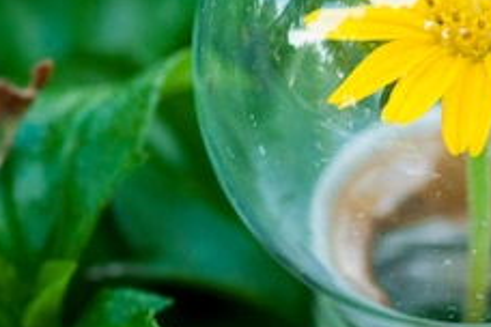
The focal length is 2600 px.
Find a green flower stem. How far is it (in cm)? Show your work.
Pixel: (479, 235)
Endpoints: (477, 321), (485, 147)
Size in the image = √((485 - 477)² + (321 - 147)²) = 174 px
Actual size ≈ 1.5 cm
Distance = focal length × actual size / size in the image = 2600 × 1.5 / 174 = 22.4 cm
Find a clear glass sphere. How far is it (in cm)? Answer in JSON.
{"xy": [474, 52], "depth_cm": 21.0}
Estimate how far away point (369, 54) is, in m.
0.212
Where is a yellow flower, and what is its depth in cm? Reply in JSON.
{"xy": [479, 24], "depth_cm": 21.0}
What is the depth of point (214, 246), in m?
0.253
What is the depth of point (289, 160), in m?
0.221
